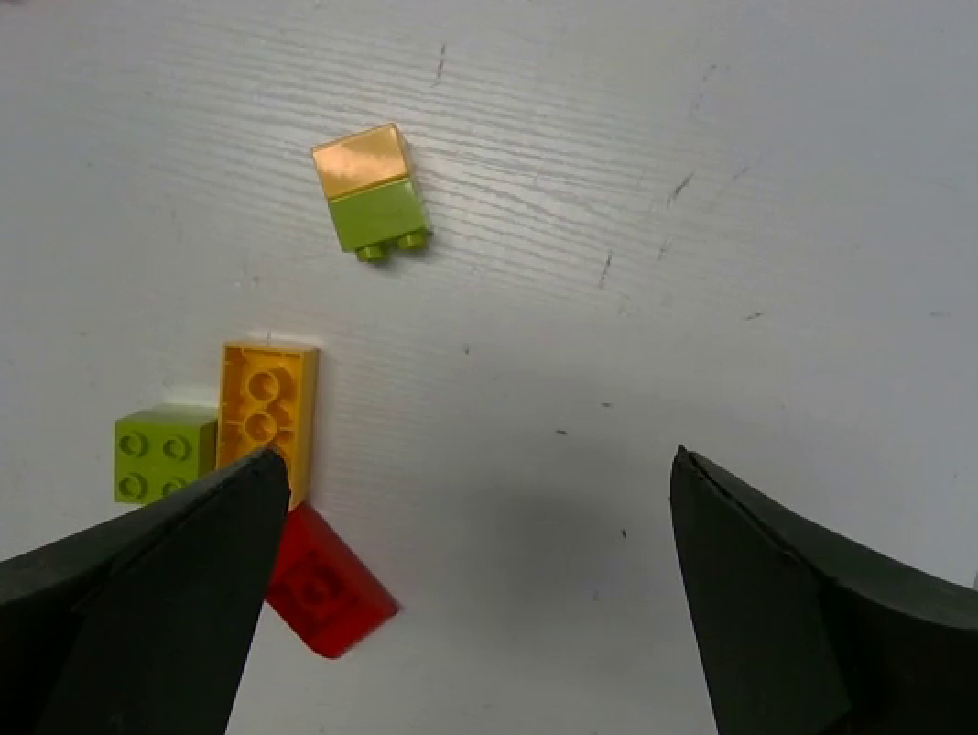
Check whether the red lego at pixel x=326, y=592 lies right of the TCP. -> No.
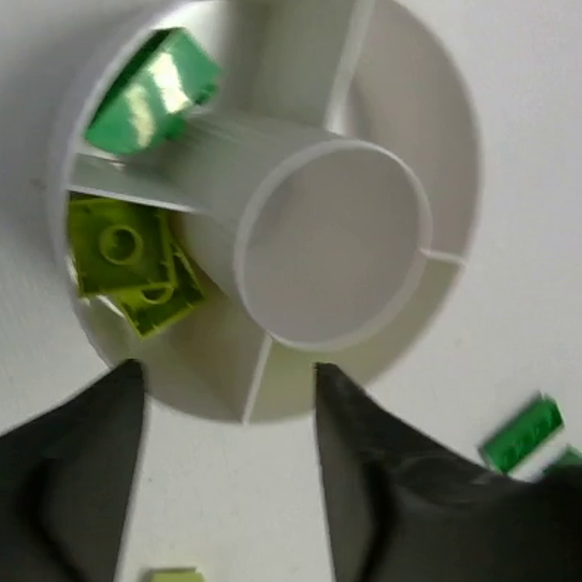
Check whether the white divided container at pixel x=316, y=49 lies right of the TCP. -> Yes.
